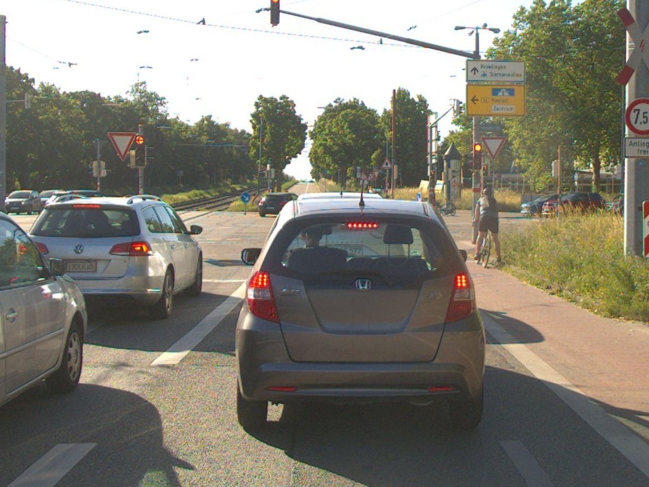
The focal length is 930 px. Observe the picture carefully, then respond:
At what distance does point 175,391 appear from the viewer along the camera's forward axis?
7487mm

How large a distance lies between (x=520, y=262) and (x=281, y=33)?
8.31 metres

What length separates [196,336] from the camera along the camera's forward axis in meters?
10.3

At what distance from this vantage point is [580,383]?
7846mm

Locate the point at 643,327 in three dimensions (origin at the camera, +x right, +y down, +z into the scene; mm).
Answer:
(3965, 992, 11409)

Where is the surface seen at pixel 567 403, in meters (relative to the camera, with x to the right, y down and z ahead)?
(1.88, 1.18, 7.16)

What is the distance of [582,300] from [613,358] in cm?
510

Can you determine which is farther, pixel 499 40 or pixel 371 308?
pixel 499 40

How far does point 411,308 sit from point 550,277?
11.5 meters

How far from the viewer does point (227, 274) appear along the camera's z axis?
1878cm

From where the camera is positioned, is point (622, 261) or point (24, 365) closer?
point (24, 365)

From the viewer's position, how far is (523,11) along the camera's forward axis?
2988 inches

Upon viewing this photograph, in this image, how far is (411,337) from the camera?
19.1 ft

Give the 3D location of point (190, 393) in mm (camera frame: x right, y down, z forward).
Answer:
(-1052, 1122, 7436)

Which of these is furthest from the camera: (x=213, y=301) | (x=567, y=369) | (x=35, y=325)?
(x=213, y=301)

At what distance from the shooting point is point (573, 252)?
57.2 feet

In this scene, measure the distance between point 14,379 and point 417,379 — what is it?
253cm

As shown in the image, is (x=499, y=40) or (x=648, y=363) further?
(x=499, y=40)

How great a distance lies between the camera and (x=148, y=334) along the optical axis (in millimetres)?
10591

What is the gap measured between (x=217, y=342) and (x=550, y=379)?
362 cm

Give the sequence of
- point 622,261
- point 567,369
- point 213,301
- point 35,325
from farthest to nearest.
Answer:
1. point 622,261
2. point 213,301
3. point 567,369
4. point 35,325

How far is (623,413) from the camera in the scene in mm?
6672

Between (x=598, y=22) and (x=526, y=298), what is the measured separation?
2546 inches
